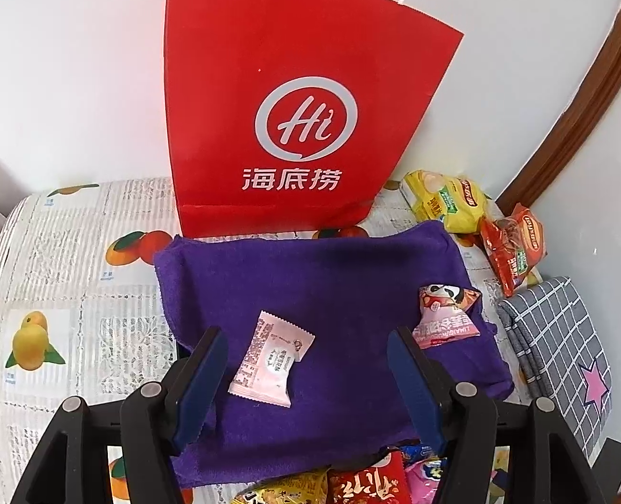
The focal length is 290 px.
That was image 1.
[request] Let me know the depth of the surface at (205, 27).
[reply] Around 13.6 cm.
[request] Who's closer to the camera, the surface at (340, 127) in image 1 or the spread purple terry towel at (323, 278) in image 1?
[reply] I'd say the surface at (340, 127) in image 1.
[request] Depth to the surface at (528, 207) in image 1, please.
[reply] Maybe 56.8 cm.
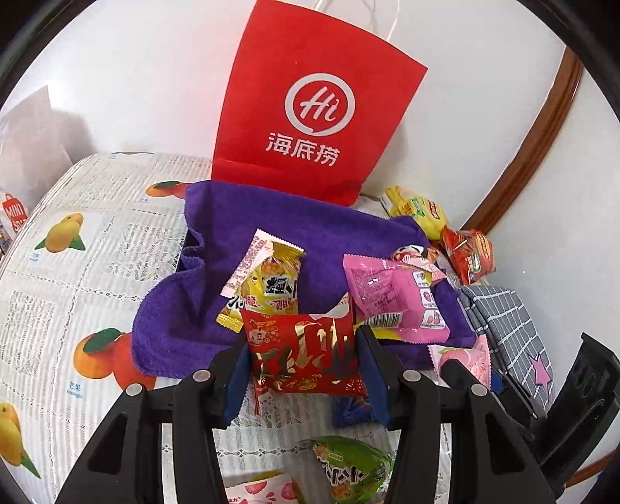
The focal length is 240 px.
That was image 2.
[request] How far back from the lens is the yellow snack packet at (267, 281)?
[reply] About 15.5 cm.
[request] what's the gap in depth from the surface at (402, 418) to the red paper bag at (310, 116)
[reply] by 18.3 cm
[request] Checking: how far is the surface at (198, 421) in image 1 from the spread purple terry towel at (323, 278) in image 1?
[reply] Around 24.8 cm.
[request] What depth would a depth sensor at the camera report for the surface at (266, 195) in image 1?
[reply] About 28.4 cm from the camera.
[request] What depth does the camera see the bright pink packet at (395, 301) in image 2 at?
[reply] Roughly 21.4 cm from the viewpoint.
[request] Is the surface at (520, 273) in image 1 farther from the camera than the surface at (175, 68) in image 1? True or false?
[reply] true
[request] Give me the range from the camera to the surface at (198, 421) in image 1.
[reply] It's roughly 7.2 cm from the lens.
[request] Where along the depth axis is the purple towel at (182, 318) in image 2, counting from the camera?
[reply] Close to 15.3 cm.
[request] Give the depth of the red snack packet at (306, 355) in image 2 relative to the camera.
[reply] 10.1 cm.
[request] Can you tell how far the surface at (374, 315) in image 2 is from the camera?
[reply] About 21.4 cm.
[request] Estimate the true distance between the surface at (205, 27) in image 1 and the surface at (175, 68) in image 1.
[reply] The distance is about 3.6 cm.
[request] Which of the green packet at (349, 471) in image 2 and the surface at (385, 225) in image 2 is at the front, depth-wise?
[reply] The green packet at (349, 471) in image 2, by the look of it.
